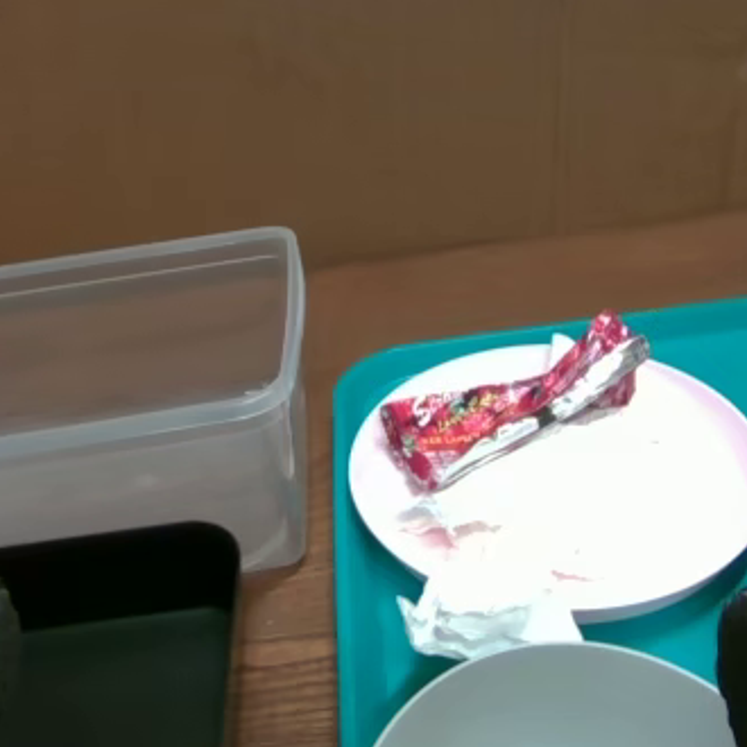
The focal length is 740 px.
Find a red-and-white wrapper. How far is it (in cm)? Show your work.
Position in the image: (447, 428)
Edge pixels: (392, 454), (645, 349)
Span in the image = √((645 − 392)² + (454 − 349)²) = 274 px
Actual span ≈ 13.8 cm
Depth = focal length × actual span ÷ span in the image = 740 × 13.8 ÷ 274 = 37.3 cm
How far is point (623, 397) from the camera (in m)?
0.371
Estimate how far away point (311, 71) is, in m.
0.544
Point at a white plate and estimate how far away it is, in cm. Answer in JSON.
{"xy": [673, 456], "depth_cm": 34.8}
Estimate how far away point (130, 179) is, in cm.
58.6
